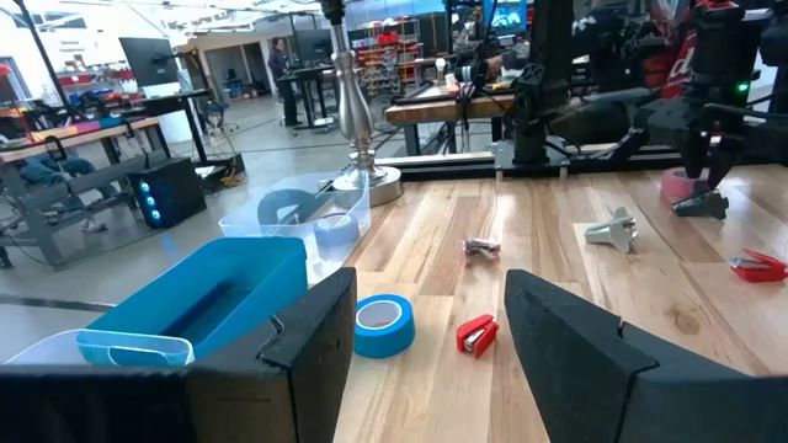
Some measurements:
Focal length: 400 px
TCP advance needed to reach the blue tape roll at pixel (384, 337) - 19.6 centimeters.
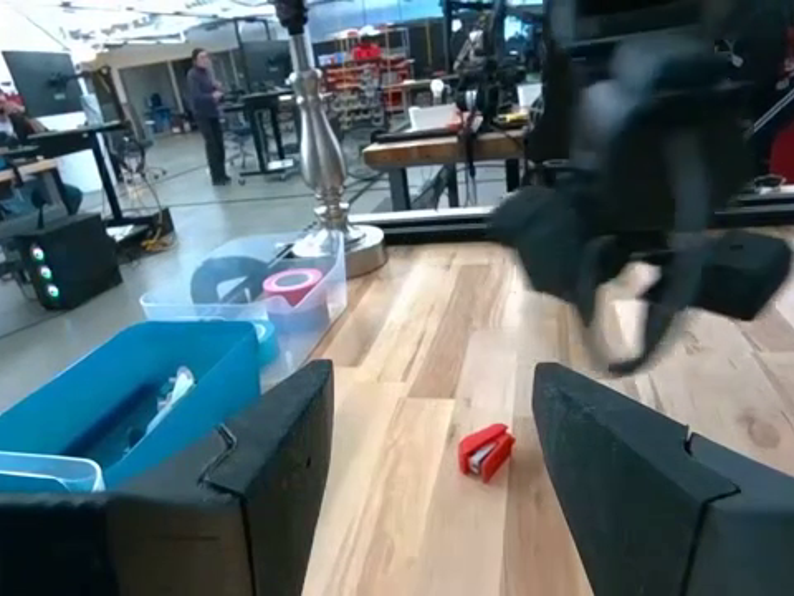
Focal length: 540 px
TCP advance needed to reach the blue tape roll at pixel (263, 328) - 34.1 centimeters.
